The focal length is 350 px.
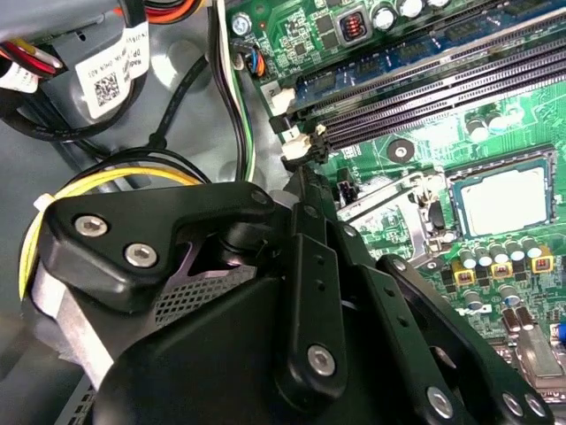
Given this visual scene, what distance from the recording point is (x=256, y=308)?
0.077 meters

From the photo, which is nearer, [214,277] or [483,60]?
[214,277]

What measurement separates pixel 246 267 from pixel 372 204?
8.7cm

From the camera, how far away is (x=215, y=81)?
0.147 meters

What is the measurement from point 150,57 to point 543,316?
0.848 feet

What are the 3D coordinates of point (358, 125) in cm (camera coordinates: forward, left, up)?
(14.8, -3.2, 3.6)

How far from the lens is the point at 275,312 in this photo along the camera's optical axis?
0.078 meters

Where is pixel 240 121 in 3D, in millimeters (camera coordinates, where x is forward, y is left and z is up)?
(156, 19, 40)

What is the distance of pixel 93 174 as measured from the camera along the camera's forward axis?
0.116m

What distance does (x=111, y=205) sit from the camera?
0.260 feet

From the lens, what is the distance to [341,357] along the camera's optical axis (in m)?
0.066

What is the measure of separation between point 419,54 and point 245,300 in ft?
0.300

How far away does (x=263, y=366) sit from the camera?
6.5 centimetres

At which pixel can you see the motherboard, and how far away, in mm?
(424, 133), 151 mm

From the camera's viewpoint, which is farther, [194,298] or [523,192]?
[523,192]

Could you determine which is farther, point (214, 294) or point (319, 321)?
point (214, 294)

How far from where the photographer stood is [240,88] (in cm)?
14.8

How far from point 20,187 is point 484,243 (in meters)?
0.228
